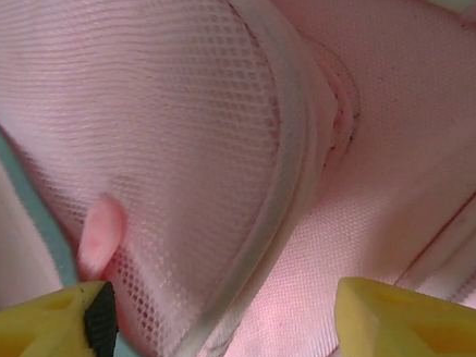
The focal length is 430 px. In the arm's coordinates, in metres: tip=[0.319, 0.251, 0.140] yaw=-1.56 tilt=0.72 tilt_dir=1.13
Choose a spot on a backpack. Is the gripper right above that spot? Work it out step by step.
Backpack: pixel (190, 99)
Spot straight below the gripper: (228, 296)
Offset right in the image ≈ -0.013 m
Offset up in the image ≈ 0.043 m
Image right, in the arm's axes = (cos(yaw), sin(yaw)) = (cos(-1.56), sin(-1.56)) = (0.011, -1.000)
Image up, in the arm's axes = (-sin(yaw), cos(yaw)) = (1.000, 0.011)
Move = offset right × image right + offset up × image up = -0.013 × (0.011, -1.000) + 0.043 × (1.000, 0.011) = (0.043, 0.013) m
Goal = tip + move = (0.319, 0.251) + (0.043, 0.013) = (0.362, 0.264) m
Length of the move = √(0.043² + 0.013²) = 0.045 m
Lined up (within 0.02 m)? 0.045 ≥ 0.02, so no
